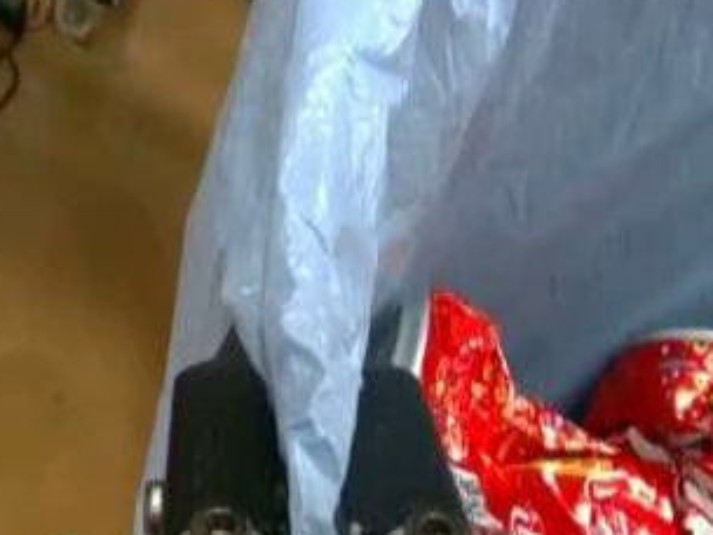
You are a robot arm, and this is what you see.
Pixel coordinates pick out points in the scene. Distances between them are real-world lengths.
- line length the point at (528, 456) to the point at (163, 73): 1.33 m.
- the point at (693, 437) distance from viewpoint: 0.19 m.
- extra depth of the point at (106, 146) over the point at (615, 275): 1.05 m.
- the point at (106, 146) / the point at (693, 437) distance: 1.18 m.
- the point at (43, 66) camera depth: 1.26 m.
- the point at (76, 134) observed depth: 1.23 m.
